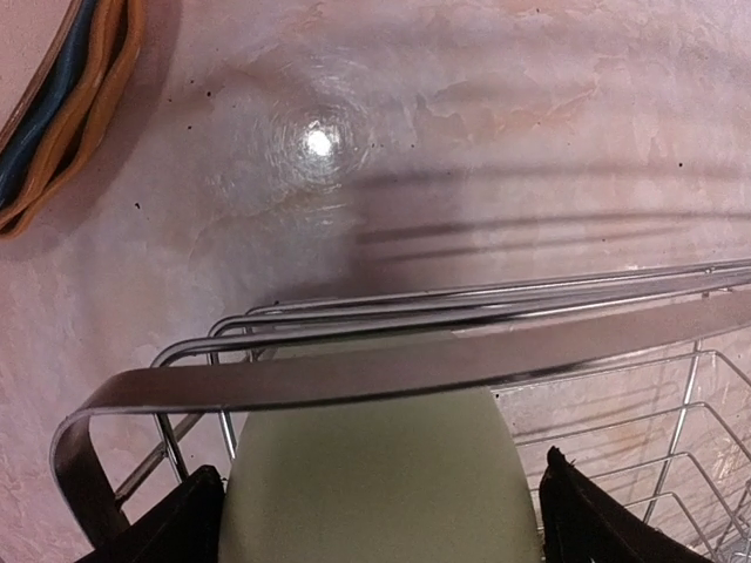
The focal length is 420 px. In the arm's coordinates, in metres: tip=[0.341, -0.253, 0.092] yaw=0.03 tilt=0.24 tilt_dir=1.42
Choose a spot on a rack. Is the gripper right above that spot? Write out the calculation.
Rack: pixel (618, 354)
Spot straight below the gripper: (371, 359)
Error right in the picture ≈ 0.034 m
Error up in the picture ≈ 0.047 m
Picture right, in the arm's axes = (cos(yaw), sin(yaw)) = (cos(0.03), sin(0.03)) = (1.000, 0.030)
Picture up, in the arm's axes = (-sin(yaw), cos(yaw)) = (-0.030, 1.000)
Move = error right × picture right + error up × picture up = 0.034 × (1.000, 0.030) + 0.047 × (-0.030, 1.000) = (0.033, 0.048) m
New position = tip + move = (0.341, -0.253) + (0.033, 0.048) = (0.374, -0.205) m
Distance to move = √(0.033² + 0.048²) = 0.058 m
Lined up (within 0.02 m)? 0.058 ≥ 0.02, so no
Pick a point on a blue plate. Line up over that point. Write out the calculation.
Blue plate: pixel (68, 65)
Spot straight below the gripper: (371, 359)
Error right in the picture ≈ -0.095 m
Error up in the picture ≈ 0.119 m
Picture right, in the arm's axes = (cos(yaw), sin(yaw)) = (cos(0.03), sin(0.03)) = (1.000, 0.030)
Picture up, in the arm's axes = (-sin(yaw), cos(yaw)) = (-0.030, 1.000)
Move = error right × picture right + error up × picture up = -0.095 × (1.000, 0.030) + 0.119 × (-0.030, 1.000) = (-0.099, 0.116) m
New position = tip + move = (0.341, -0.253) + (-0.099, 0.116) = (0.242, -0.137) m
Distance to move = √((-0.099)² + 0.116²) = 0.153 m
Lined up before moving (within 0.02 m)? 0.153 ≥ 0.02, so no
